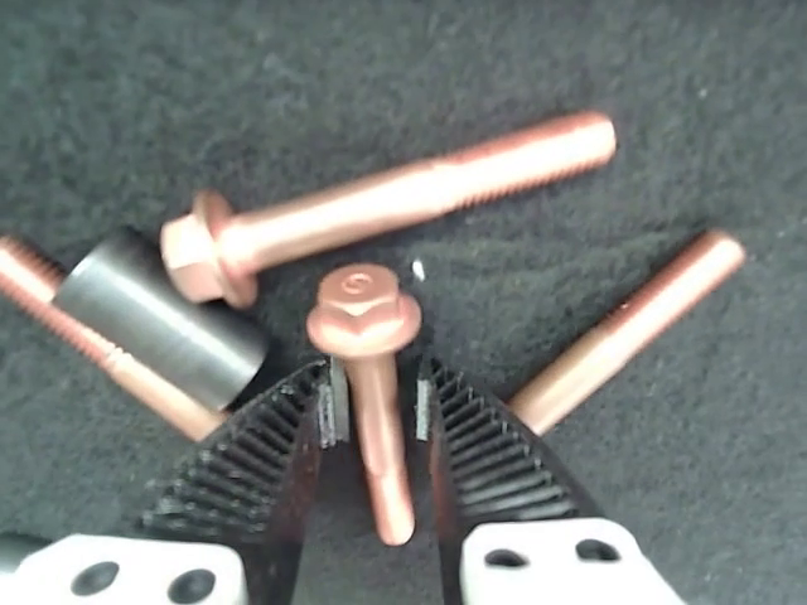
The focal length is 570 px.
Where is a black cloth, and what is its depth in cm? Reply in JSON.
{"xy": [139, 103], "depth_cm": 9.7}
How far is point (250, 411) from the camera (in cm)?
10.4
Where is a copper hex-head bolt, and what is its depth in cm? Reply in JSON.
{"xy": [217, 248], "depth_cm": 9.6}
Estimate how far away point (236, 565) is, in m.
0.070
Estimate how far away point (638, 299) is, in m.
0.112
